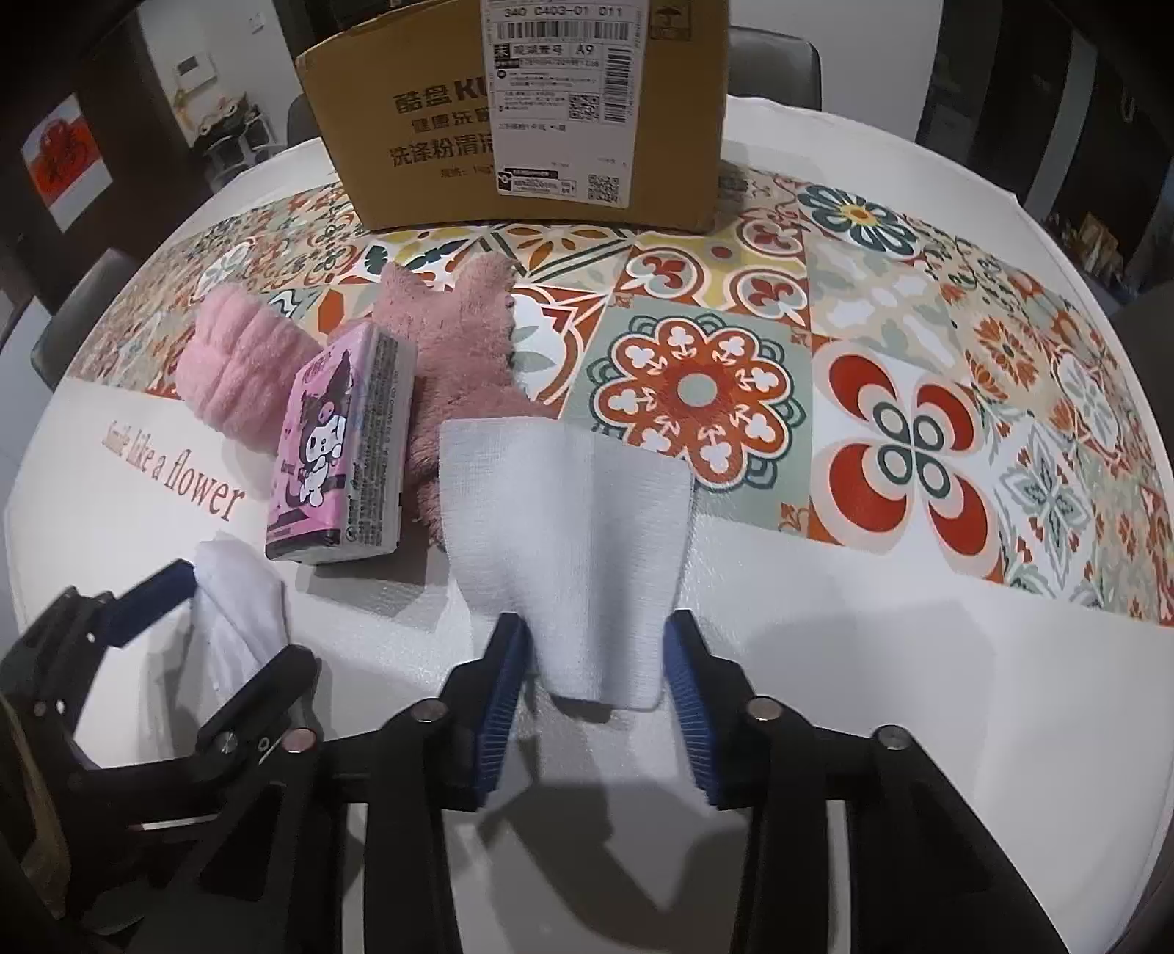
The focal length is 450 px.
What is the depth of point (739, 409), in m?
0.155
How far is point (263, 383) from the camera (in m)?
0.131
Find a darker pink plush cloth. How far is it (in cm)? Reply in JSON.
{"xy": [238, 365], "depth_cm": 12.3}
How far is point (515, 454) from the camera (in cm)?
12.6
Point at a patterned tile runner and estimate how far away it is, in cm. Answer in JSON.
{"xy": [853, 376], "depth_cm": 16.0}
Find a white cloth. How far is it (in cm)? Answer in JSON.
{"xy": [564, 525], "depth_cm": 12.2}
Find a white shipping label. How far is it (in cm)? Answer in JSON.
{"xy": [560, 153], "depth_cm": 17.4}
